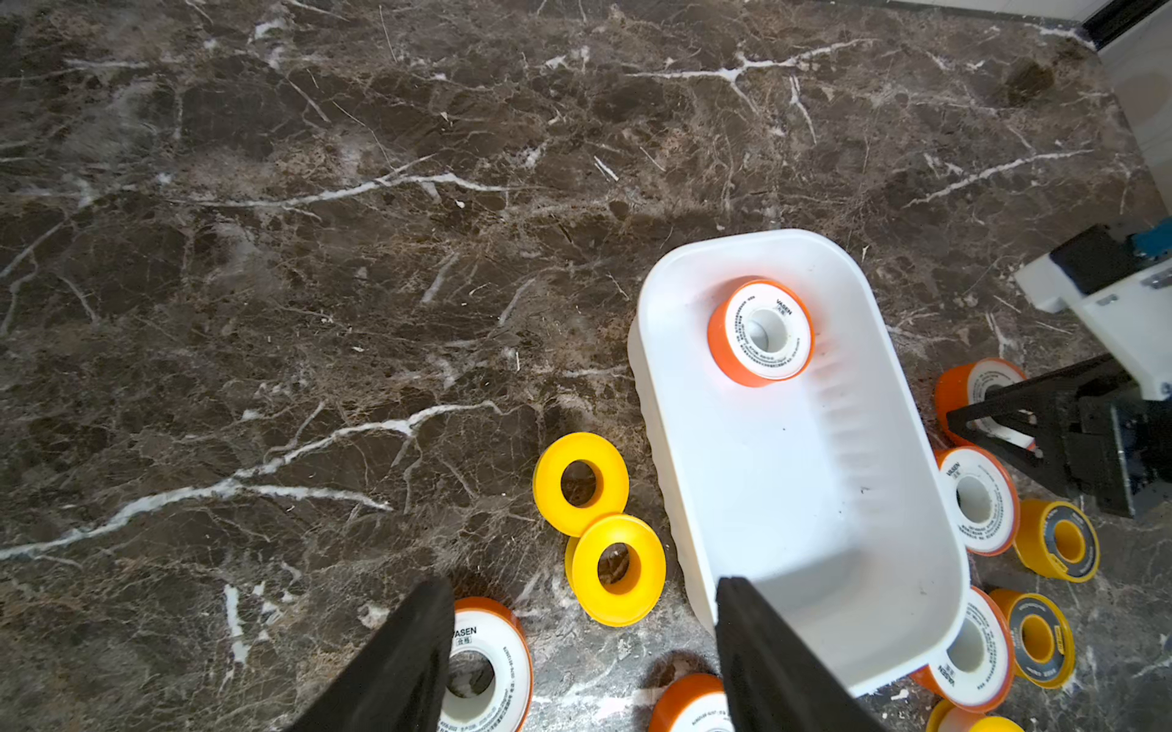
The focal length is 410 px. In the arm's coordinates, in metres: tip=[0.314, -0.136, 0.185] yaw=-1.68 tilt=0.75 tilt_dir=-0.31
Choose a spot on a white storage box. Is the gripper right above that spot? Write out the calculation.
White storage box: at (795, 466)
Spot straight below the gripper: (531, 525)
Error right in the picture ~ 0.187 m
Error up in the picture ~ 0.035 m
Picture right, in the arm's axes = (cos(yaw), sin(yaw)) = (cos(-1.68), sin(-1.68)) = (-0.109, -0.994)
Picture up, in the arm's axes = (-sin(yaw), cos(yaw)) = (0.994, -0.109)
Move = error right * picture right + error up * picture up = 0.187 * (-0.109, -0.994) + 0.035 * (0.994, -0.109) = (0.014, -0.190) m
New position = tip + move = (0.314, -0.136) + (0.014, -0.190) = (0.328, -0.326) m
Length of the move = sqrt(0.014**2 + (-0.190)**2) = 0.191 m
Lined up (within 0.02 m)? 0.191 >= 0.02, so no
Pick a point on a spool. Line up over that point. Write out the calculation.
Spool: at (759, 326)
Spot straight below the gripper: (531, 525)
Error right in the picture ~ 0.159 m
Error up in the picture ~ 0.127 m
Picture right, in the arm's axes = (cos(yaw), sin(yaw)) = (cos(-1.68), sin(-1.68)) = (-0.109, -0.994)
Picture up, in the arm's axes = (-sin(yaw), cos(yaw)) = (0.994, -0.109)
Move = error right * picture right + error up * picture up = 0.159 * (-0.109, -0.994) + 0.127 * (0.994, -0.109) = (0.109, -0.172) m
New position = tip + move = (0.314, -0.136) + (0.109, -0.172) = (0.423, -0.308) m
Length of the move = sqrt(0.109**2 + (-0.172)**2) = 0.204 m
Lined up to begin with (within 0.02 m)? 0.204 >= 0.02, so no
